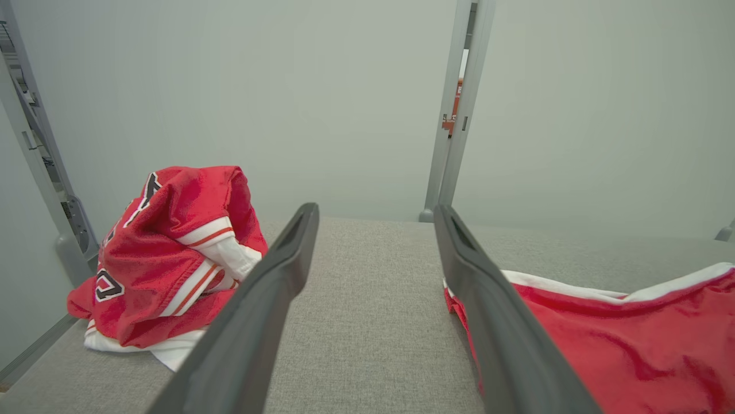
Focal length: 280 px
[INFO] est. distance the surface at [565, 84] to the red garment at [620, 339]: 63.2 centimetres
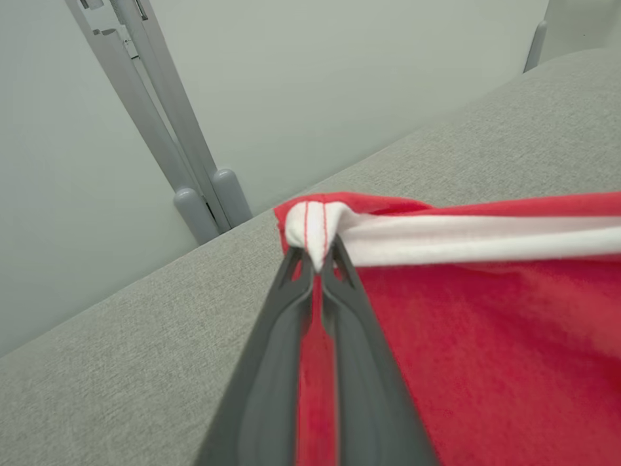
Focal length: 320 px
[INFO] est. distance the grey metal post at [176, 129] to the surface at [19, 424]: 37.8 centimetres
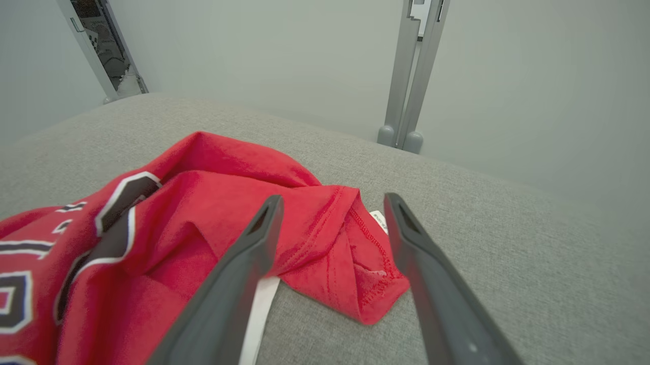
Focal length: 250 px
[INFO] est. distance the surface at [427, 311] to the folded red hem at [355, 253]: 10.8 centimetres
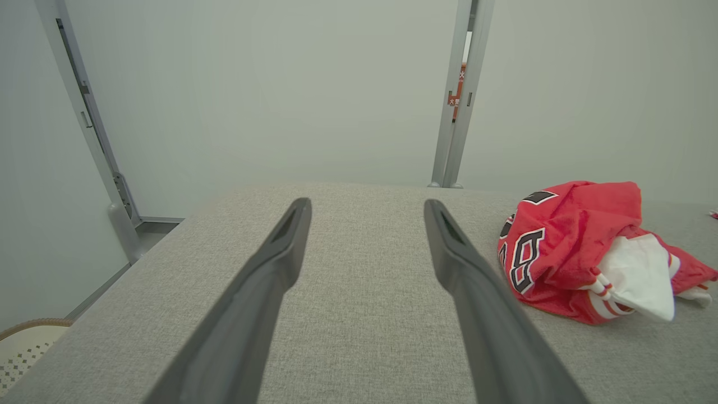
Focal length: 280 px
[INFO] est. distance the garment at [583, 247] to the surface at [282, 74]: 70.1 centimetres
